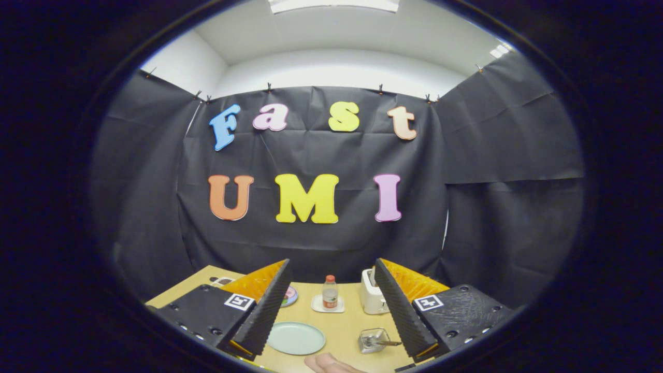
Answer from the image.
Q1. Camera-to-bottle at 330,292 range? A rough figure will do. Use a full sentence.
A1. As far as I can tell, the bottle at 330,292 is 473 millimetres from the camera.

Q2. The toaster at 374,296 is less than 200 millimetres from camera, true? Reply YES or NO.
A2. NO

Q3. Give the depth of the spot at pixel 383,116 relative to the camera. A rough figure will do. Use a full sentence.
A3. The distance between the lens and the spot at pixel 383,116 is 993 millimetres.

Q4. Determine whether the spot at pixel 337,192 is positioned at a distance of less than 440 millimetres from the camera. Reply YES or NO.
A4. NO

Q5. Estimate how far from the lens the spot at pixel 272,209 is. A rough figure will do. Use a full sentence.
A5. The distance from the camera to the spot at pixel 272,209 is 860 millimetres.

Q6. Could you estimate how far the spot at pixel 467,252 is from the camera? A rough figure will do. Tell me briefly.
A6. The spot at pixel 467,252 sits 614 millimetres from the camera.

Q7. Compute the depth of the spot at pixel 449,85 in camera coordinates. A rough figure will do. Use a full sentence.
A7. The estimated depth of the spot at pixel 449,85 from the camera is 979 millimetres.

